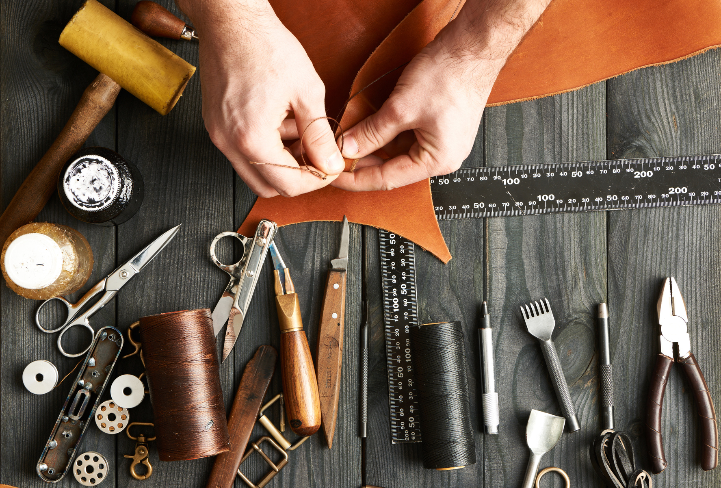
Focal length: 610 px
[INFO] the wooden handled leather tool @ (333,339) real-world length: 17.7 centimeters
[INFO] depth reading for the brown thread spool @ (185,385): 42.4 centimeters
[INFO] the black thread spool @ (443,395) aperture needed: 3.5 centimeters
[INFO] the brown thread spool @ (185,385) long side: 10.3 centimeters
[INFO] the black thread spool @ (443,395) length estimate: 10.6 centimeters
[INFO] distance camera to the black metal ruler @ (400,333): 46.9 centimeters
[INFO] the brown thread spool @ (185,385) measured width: 4.9 centimeters
